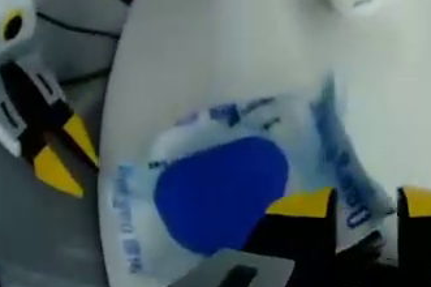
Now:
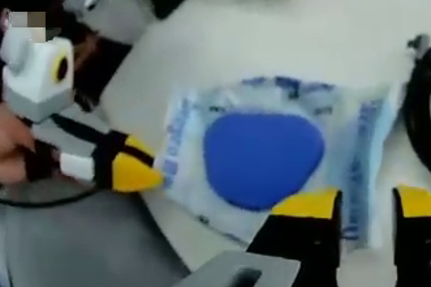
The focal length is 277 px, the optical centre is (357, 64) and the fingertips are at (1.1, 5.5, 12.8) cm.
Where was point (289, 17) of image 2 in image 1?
[317, 43]
